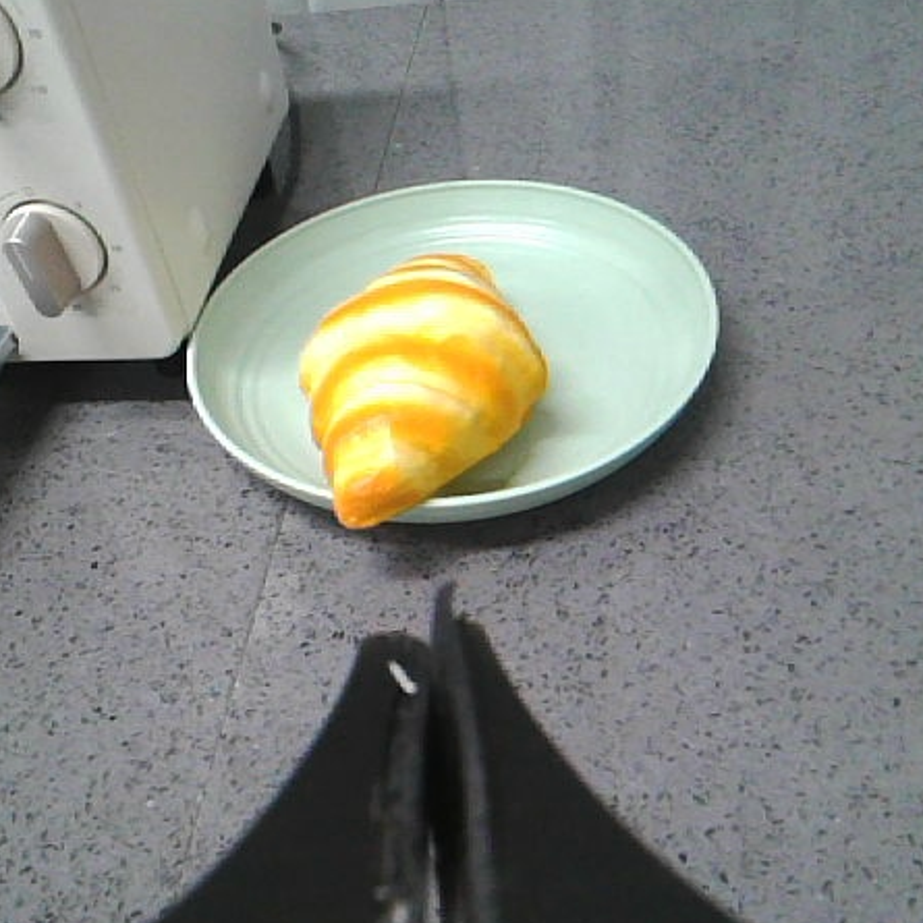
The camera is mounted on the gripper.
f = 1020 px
Prompt: Can you tell me the distance from the gripper's fingers to the pale green plate at (617, 303)? (in centimeters)
Response: 31.1

Prompt: What is the fingertip distance to the bread at (424, 370)? (in centimeters)
Response: 20.3

